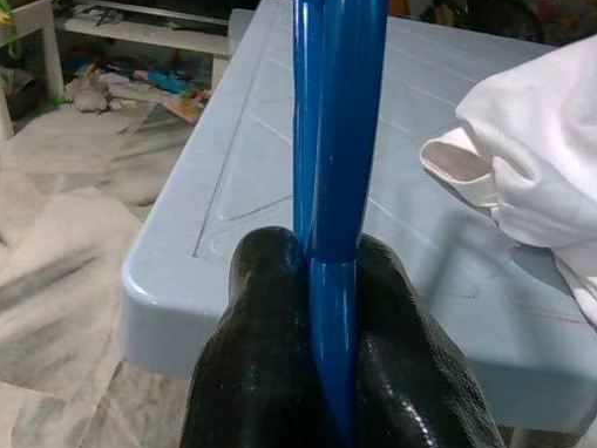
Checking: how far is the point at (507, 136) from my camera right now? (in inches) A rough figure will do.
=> Roughly 11in from the viewpoint.
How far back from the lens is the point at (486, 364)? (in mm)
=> Close to 204mm.
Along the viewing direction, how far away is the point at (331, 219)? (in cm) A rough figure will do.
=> The depth is 6cm.
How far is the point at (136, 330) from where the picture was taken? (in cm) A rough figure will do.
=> It's about 20cm away.
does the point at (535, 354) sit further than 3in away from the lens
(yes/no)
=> yes
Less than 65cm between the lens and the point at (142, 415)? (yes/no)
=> no
